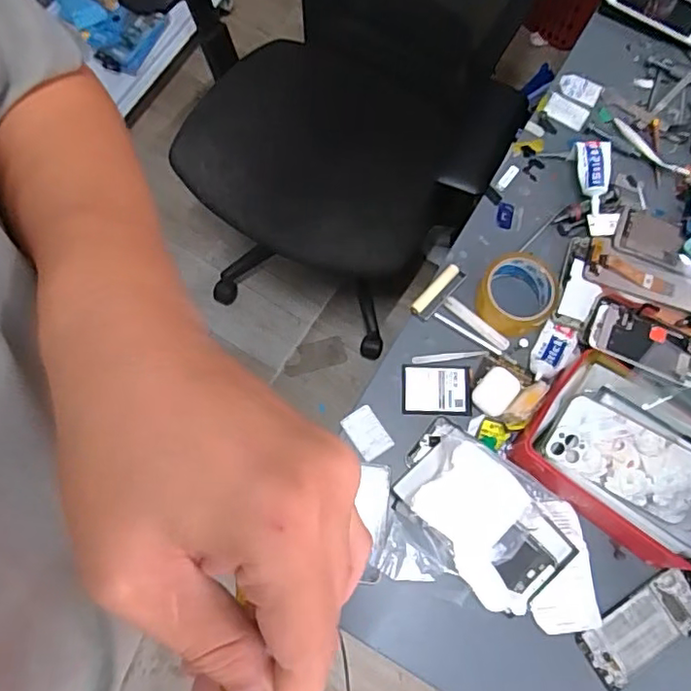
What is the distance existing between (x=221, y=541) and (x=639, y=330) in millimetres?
682

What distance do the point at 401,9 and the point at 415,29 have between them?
1.91 inches

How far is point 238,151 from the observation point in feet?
3.911

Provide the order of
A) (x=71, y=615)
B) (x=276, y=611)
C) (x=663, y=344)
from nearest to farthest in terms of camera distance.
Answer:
(x=276, y=611) < (x=71, y=615) < (x=663, y=344)

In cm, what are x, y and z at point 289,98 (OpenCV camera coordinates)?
(-11.5, -51.0, 124.5)

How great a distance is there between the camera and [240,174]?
1.181 m

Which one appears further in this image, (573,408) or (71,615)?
(573,408)

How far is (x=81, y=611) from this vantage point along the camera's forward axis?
27.0 cm

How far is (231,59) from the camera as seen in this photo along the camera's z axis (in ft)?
4.117

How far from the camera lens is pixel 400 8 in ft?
4.121

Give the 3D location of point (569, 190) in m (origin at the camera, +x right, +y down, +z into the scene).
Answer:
(0.306, -0.210, 0.800)

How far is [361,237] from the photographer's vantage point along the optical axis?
1.148 metres

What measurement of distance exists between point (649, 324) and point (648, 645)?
0.372 metres

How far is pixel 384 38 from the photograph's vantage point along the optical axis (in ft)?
4.277

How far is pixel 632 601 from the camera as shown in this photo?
2.106ft

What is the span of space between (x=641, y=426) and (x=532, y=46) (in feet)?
4.767

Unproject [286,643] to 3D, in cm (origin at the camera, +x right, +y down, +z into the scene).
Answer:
(-1.7, 8.6, 16.7)

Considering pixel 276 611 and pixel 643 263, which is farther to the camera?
pixel 643 263

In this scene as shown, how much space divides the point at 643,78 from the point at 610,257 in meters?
0.308

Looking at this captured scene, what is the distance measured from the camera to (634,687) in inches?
24.27

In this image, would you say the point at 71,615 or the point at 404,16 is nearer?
the point at 71,615

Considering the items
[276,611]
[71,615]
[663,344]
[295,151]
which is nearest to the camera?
[276,611]

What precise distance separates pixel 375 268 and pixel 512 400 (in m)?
0.495
